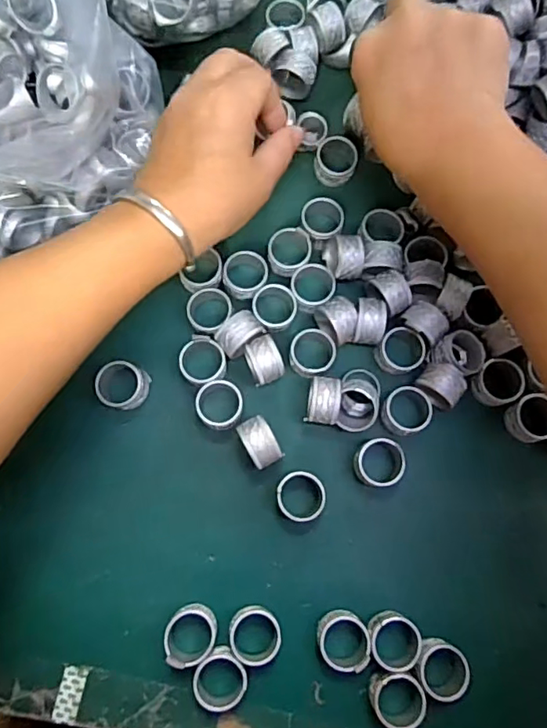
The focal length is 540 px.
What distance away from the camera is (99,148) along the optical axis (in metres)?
0.31

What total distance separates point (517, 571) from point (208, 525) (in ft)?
0.60

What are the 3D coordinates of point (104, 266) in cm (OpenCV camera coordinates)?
(-8.0, -4.6, 25.7)

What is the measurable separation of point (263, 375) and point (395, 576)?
139 mm

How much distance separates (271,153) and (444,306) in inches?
5.38

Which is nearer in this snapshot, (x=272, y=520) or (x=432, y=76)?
(x=432, y=76)

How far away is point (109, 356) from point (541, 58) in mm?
324

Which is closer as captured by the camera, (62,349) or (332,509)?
(62,349)

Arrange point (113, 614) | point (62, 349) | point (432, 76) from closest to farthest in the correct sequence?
point (62, 349) < point (432, 76) < point (113, 614)

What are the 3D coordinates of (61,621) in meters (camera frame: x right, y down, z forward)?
(-0.118, 0.144, 0.303)

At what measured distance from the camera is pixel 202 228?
0.28 m

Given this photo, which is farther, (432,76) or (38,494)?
(38,494)

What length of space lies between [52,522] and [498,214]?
29.0cm

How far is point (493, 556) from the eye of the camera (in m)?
0.32

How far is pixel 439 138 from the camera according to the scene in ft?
0.88

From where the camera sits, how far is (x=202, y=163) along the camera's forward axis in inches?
10.75

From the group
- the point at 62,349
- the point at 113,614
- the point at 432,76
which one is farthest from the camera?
the point at 113,614

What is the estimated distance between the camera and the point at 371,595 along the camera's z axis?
31.0 cm

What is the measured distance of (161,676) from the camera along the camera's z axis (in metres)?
0.30

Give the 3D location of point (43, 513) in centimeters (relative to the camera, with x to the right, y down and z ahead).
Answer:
(-13.4, 8.7, 31.5)

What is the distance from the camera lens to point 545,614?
1.022 feet

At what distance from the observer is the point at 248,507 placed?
1.046ft

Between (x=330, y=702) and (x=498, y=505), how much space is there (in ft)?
0.49
